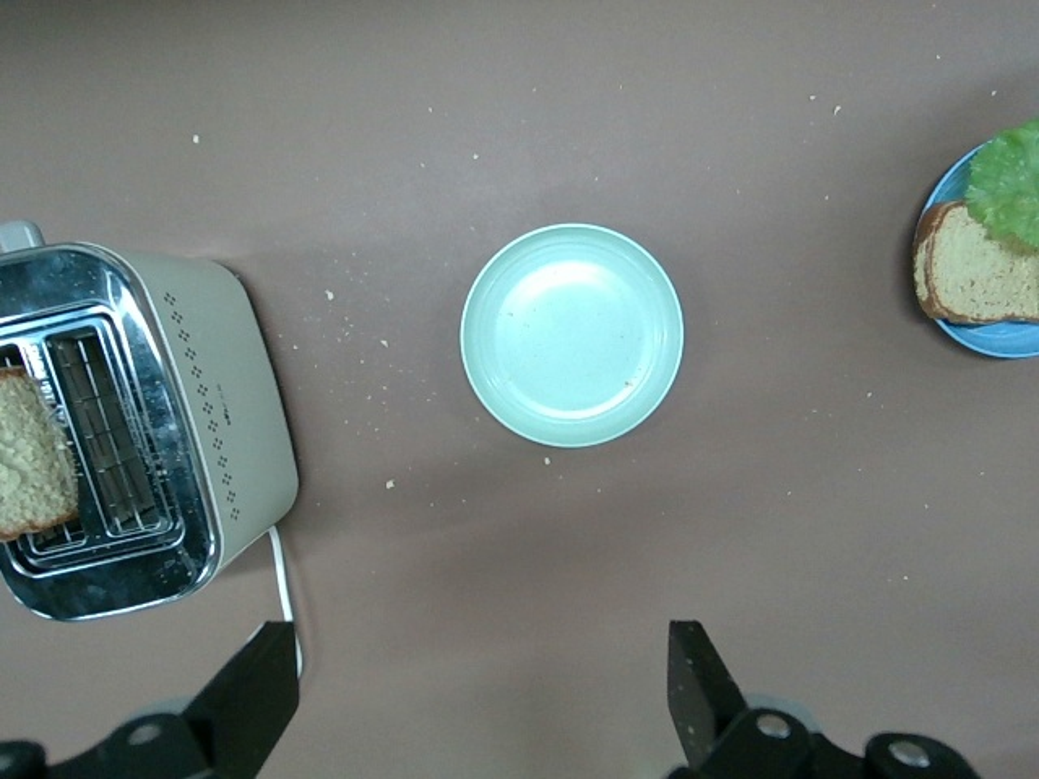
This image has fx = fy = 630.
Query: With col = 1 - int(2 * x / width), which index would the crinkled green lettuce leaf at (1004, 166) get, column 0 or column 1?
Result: column 0
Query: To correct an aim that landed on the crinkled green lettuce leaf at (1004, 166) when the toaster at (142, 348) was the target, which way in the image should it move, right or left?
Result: left
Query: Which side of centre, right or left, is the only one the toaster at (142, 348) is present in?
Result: left
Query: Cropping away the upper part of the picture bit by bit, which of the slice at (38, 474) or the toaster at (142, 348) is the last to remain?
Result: the slice
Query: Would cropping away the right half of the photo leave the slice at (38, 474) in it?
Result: yes
